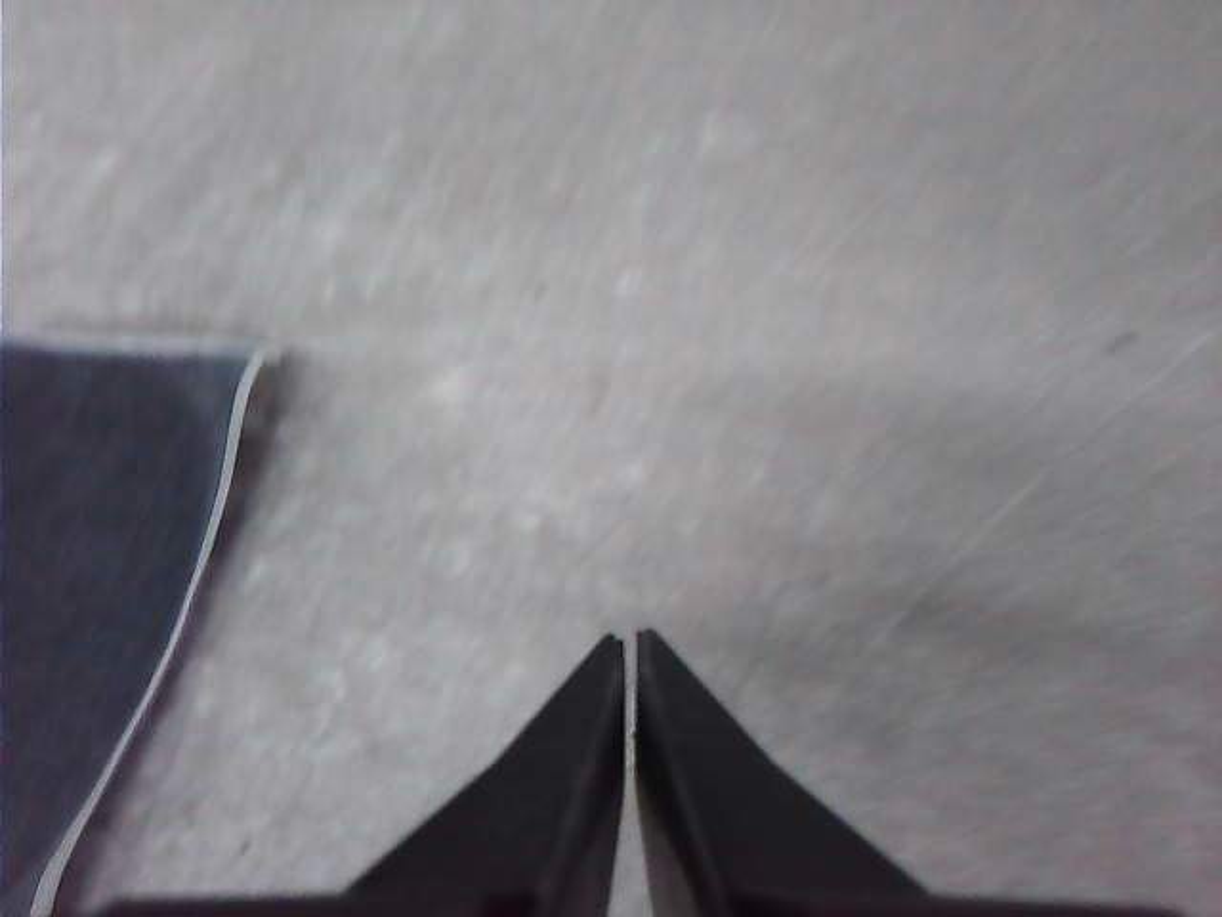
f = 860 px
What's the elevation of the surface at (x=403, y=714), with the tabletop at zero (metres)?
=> 0.000 meters
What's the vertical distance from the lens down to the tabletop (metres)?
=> 0.283 meters
